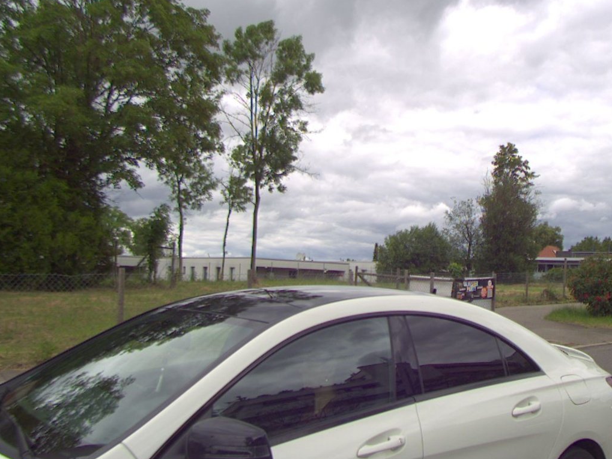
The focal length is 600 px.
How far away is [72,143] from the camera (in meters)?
26.9

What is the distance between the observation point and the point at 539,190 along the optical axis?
2479 inches

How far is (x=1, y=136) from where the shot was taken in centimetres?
2332

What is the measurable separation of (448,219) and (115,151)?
39.1m

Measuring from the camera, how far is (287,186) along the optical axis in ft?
110

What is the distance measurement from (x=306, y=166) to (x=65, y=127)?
13.9m

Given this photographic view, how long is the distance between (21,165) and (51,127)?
1.74 m

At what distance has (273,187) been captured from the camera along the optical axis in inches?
1297

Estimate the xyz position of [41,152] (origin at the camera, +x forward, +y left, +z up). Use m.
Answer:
(24.24, 9.93, 2.77)

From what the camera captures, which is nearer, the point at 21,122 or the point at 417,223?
the point at 21,122

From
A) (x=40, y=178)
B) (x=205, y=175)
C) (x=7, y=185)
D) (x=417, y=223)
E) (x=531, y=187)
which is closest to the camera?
(x=7, y=185)

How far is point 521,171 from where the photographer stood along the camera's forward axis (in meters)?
60.2

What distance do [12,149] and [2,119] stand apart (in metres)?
1.06

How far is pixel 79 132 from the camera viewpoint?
78.9ft

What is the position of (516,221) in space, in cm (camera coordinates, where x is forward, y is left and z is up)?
(5641, -2063, 81)

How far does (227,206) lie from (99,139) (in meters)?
16.7

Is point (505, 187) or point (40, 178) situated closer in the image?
point (40, 178)

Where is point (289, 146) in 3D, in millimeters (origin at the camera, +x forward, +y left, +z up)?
(32237, 784, 4177)

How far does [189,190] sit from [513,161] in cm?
3763

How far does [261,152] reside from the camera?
34021 millimetres

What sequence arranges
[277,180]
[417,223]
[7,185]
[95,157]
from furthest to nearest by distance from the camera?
[417,223] > [277,180] > [95,157] > [7,185]

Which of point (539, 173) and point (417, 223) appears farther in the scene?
point (539, 173)

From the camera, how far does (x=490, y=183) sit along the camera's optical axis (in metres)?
60.2
